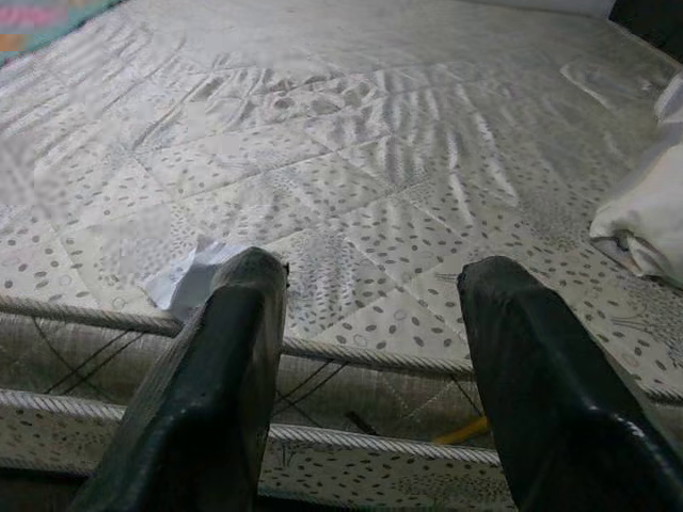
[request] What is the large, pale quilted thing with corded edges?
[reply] A mattress
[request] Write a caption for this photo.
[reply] Two dark gripper fingers reach over the edge of a spotted mattress with a scrap of paper on it.
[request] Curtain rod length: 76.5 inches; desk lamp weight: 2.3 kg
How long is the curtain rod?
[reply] The curtain rod is 76.5 inches long.
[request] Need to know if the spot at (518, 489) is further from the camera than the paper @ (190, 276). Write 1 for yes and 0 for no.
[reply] 0
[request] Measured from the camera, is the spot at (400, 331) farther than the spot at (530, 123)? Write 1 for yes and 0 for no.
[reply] 0
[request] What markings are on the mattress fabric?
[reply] The pale mattress fabric is covered in small dark spots.
